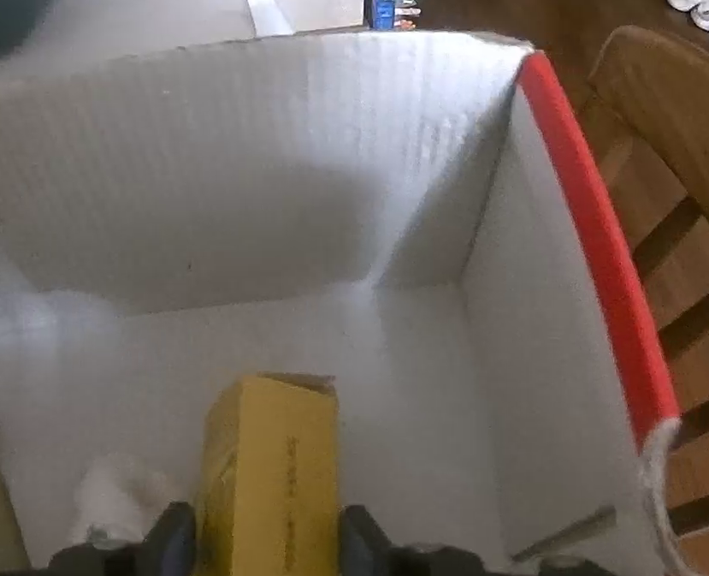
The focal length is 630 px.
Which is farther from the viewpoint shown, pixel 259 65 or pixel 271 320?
pixel 271 320

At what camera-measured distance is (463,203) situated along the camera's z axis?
0.636 feet

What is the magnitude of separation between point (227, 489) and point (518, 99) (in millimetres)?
115

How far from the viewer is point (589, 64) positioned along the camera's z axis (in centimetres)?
149.9

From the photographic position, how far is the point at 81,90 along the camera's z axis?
0.452ft

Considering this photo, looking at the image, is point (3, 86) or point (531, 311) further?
point (531, 311)

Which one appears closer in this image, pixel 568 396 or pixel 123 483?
pixel 568 396

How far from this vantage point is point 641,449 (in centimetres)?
10.4

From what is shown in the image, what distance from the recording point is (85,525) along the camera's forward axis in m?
0.159

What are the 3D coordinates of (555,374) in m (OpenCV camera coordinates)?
(0.048, 0.019, 0.147)

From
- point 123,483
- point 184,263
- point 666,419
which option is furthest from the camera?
point 184,263

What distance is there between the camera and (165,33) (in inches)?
12.24

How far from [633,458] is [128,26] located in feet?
1.053

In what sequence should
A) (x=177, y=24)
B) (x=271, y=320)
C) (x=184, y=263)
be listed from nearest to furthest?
1. (x=184, y=263)
2. (x=271, y=320)
3. (x=177, y=24)

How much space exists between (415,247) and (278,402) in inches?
3.47

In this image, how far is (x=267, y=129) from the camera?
160 mm

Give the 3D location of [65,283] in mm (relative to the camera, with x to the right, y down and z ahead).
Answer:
(-95, -3, 197)

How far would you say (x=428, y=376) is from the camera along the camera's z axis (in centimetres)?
21.5

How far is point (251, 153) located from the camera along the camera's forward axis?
6.52 inches

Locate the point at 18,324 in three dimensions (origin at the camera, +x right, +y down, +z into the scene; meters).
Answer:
(-0.123, 0.011, 0.212)

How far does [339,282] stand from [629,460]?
132 millimetres

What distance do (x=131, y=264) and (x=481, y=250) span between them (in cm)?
11.2

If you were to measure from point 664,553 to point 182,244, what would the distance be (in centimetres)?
15.6
